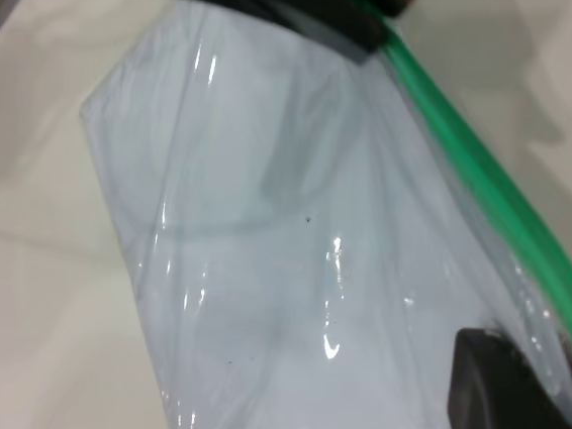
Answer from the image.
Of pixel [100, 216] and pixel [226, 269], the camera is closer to pixel [226, 269].
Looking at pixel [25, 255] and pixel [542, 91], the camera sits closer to pixel [542, 91].
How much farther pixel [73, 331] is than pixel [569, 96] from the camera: 11.7cm.
